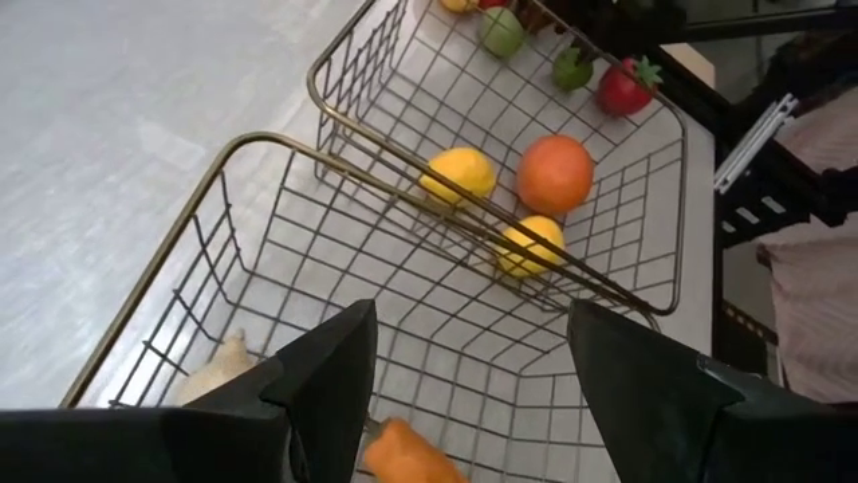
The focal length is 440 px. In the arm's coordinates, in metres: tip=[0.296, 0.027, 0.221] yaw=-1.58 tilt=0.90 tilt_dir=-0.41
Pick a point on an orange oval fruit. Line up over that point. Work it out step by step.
Orange oval fruit: at (555, 167)
Where the gripper would land: (302, 407)
Gap right in the image ≈ 0.187 m
Gap up in the image ≈ 0.208 m
Image right, in the arm's axes = (cos(yaw), sin(yaw)) = (cos(-1.58), sin(-1.58)) = (-0.009, -1.000)
Image up, in the arm's axes = (-sin(yaw), cos(yaw)) = (1.000, -0.009)
Move = gap right × image right + gap up × image up = 0.187 × (-0.009, -1.000) + 0.208 × (1.000, -0.009) = (0.206, -0.189) m
Target = tip + move = (0.296, 0.027) + (0.206, -0.189) = (0.502, -0.162) m
Distance to move = √(0.206² + (-0.189)²) = 0.280 m
Lined up before the move (within 0.02 m)? 0.280 ≥ 0.02, so no
